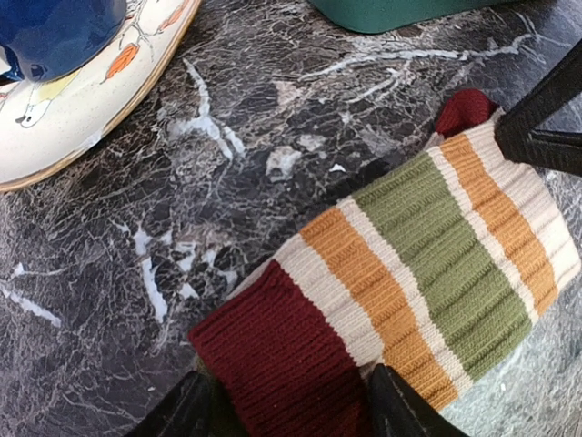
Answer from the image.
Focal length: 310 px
If a strip of tape covers one side edge of the picture far enough to hide the striped sock at (x=423, y=277) but not the blue mug, which edge is it on: left or right?
[A] left
[B] right
[B]
A mislabeled point sits on the striped sock at (x=423, y=277) although it was supposed to mark the blue mug. Is the mistake an offset to the right or left?
[A] right
[B] left
[A]
